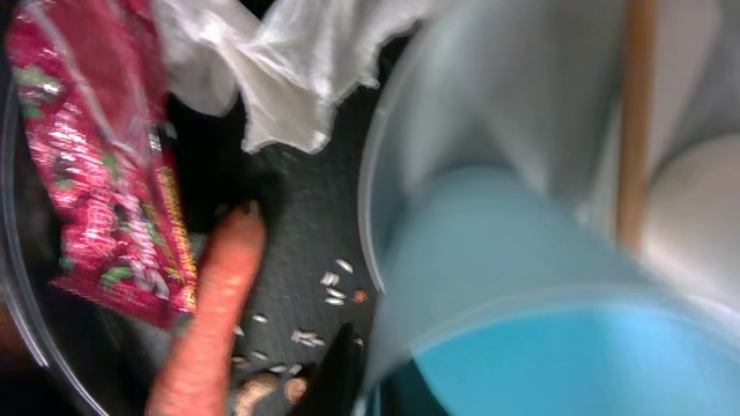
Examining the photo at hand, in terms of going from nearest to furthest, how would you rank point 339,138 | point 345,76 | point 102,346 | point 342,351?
point 342,351, point 345,76, point 339,138, point 102,346

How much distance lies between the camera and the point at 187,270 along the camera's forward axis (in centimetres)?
12.4

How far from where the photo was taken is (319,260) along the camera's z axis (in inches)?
6.08

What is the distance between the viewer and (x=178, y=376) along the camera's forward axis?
0.477ft

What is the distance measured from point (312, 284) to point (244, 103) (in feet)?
0.26

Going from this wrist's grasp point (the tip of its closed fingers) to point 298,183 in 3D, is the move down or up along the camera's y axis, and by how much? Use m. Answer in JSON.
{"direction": "up", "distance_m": 0.043}

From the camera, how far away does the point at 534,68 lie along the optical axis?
123mm

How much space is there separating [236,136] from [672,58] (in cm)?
14.8

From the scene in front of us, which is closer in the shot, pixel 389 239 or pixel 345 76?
pixel 345 76

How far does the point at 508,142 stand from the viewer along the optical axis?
0.14 meters

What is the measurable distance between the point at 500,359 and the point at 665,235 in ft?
0.29

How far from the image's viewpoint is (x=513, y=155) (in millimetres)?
137

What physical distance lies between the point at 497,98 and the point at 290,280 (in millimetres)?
107

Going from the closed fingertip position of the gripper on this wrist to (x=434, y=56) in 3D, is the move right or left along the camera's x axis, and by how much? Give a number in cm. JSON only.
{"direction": "right", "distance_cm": 2.1}

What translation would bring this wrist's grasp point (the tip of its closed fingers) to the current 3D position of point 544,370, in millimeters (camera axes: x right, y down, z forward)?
(56, 17, 23)

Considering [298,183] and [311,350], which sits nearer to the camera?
[298,183]

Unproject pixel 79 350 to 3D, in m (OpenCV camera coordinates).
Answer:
(-0.123, 0.060, 0.156)

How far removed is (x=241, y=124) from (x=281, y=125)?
1.23 inches

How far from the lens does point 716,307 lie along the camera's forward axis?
145mm

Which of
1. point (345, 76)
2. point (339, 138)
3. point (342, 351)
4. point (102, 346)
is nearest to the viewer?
point (342, 351)

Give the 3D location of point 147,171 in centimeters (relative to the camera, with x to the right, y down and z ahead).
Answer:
(-6.2, -1.0, 10.4)

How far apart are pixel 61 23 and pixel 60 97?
0.071 ft

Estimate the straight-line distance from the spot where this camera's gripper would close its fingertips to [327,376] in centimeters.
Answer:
2.9

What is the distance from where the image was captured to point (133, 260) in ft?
0.43

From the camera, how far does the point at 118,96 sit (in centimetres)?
9.6

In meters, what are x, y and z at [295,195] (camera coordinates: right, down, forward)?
(-0.028, -0.005, 0.141)

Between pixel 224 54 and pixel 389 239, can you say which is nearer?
pixel 224 54
